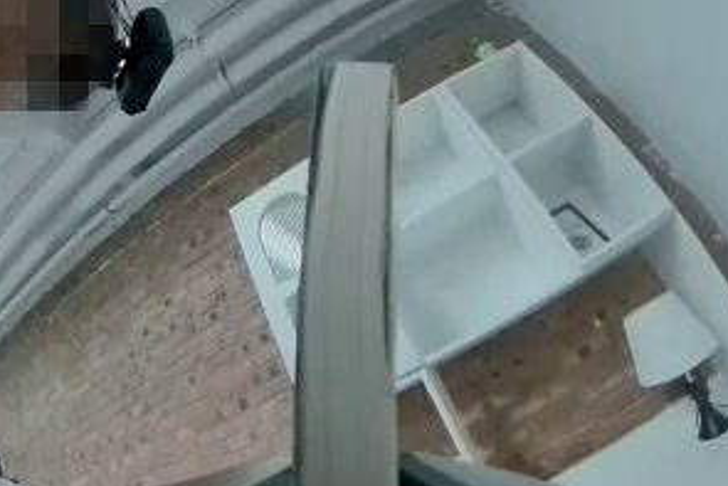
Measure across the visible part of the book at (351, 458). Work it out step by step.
True size: about 2.1 cm
Edge pixels: (294, 458), (396, 458)
Apparent size = 396 - 294 = 102 px
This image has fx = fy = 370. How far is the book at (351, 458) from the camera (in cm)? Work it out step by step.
Depth = focal length * true size / apparent size = 370 * 2.1 / 102 = 7.6 cm
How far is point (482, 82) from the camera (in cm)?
99.8
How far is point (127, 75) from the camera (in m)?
0.280
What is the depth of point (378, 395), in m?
0.075
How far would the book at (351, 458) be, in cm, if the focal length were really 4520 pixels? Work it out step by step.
Depth = focal length * true size / apparent size = 4520 * 2.1 / 102 = 93.1 cm
